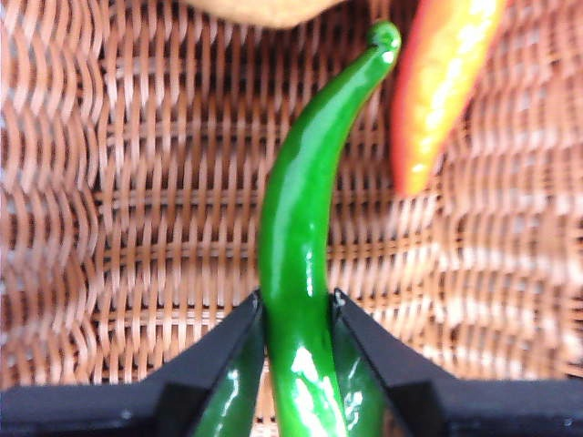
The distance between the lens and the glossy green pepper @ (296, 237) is 4.4 in.
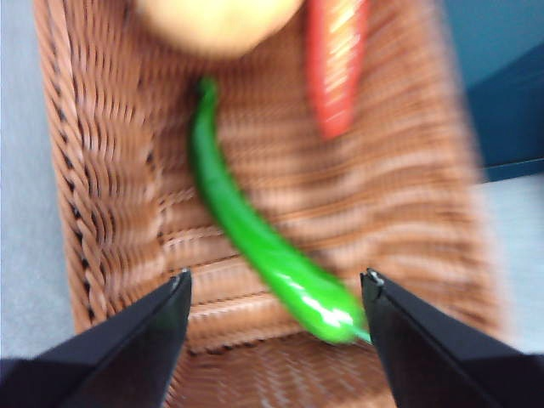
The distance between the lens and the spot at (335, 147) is 9.6 in.
